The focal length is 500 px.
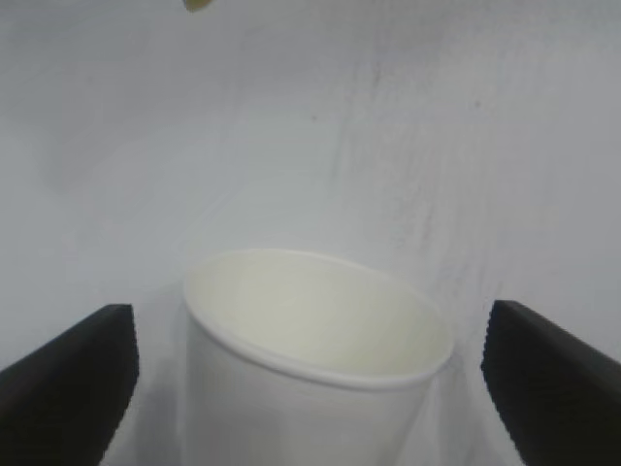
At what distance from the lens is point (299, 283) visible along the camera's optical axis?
16.9 cm

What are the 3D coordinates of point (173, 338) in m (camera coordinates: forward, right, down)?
(0.180, -0.051, 0.042)

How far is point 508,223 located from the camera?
0.162 meters

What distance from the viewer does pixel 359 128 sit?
0.545ft

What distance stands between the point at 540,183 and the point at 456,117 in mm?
34

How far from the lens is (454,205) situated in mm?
164

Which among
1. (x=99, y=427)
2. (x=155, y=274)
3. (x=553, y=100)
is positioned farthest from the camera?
(x=155, y=274)

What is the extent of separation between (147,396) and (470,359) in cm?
11.5

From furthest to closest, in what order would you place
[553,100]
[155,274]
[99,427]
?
1. [155,274]
2. [553,100]
3. [99,427]

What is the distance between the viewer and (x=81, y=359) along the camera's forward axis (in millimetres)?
96

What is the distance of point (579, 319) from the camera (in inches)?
6.34

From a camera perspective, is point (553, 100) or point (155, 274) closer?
point (553, 100)

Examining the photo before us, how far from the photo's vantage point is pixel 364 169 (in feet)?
0.547

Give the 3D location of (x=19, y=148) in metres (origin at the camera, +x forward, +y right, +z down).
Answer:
(0.183, -0.107, -0.026)

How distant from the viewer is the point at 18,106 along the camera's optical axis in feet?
0.596

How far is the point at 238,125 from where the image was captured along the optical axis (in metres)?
0.171

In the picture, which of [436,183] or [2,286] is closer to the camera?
[436,183]

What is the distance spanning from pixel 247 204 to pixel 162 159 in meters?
0.034

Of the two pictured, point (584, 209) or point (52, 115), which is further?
point (52, 115)

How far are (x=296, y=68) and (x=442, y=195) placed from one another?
0.211ft

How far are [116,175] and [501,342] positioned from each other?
13.7 centimetres

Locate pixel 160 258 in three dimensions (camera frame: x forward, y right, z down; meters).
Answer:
(0.178, -0.055, 0.014)
